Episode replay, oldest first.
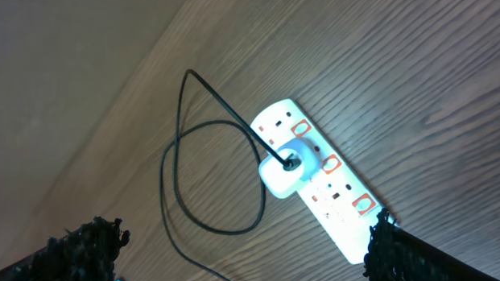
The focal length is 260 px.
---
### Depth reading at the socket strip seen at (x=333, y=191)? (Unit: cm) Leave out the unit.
29.9

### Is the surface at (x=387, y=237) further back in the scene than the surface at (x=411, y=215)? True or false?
false

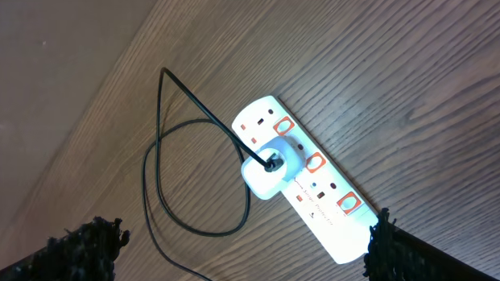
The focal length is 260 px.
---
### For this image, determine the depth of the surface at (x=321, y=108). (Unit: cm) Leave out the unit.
31.1

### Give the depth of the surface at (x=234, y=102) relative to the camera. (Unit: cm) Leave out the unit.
36.4

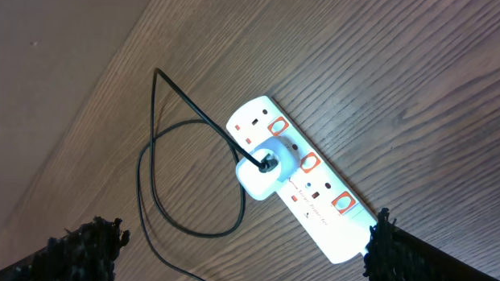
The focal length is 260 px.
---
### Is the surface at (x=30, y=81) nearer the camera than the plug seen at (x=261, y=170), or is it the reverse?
plug seen at (x=261, y=170)

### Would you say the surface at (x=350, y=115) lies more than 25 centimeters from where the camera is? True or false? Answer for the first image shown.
true

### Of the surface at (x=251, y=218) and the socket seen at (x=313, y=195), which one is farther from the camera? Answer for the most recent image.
surface at (x=251, y=218)

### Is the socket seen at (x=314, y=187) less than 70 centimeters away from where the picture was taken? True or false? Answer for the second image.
true

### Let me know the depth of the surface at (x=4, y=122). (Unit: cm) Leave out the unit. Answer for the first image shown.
44.4

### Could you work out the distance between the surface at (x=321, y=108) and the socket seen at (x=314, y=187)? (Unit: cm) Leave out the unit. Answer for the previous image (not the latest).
9.4

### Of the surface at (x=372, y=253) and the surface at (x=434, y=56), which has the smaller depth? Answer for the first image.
surface at (x=372, y=253)

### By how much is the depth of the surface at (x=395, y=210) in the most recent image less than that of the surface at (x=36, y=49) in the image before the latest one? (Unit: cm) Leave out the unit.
9.9

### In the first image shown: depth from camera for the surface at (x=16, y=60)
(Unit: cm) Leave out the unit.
37.1

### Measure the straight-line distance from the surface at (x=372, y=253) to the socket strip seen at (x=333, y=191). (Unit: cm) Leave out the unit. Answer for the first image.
21.1

